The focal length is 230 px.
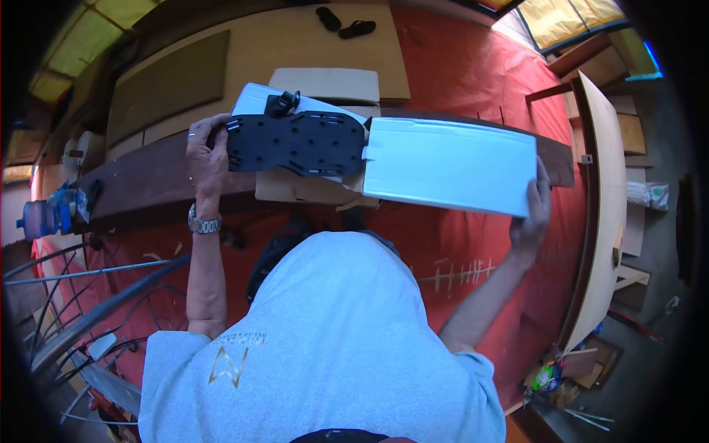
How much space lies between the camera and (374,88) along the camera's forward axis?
0.47 metres

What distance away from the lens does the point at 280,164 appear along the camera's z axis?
39.4 cm

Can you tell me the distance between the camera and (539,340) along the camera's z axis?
1850 millimetres

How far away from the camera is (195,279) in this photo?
324mm

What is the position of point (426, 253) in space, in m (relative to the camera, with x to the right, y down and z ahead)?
(0.565, 0.201, 1.550)

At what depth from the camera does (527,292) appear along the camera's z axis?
5.369 feet

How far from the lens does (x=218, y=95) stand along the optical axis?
1048 mm

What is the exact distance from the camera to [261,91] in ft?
1.33

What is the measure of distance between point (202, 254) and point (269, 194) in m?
0.20

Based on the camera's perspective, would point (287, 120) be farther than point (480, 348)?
No

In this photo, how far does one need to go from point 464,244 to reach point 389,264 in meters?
1.43

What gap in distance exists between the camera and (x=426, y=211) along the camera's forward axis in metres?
1.46

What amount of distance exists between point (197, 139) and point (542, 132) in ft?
8.36

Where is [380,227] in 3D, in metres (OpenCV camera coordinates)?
(0.212, 0.015, 1.452)

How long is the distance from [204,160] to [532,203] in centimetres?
52.6

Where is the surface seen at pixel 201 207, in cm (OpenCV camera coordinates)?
(-22.9, -2.9, 30.3)

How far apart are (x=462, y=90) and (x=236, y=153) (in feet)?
5.89

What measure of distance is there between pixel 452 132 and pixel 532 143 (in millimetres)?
162

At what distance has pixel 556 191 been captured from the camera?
1571 mm
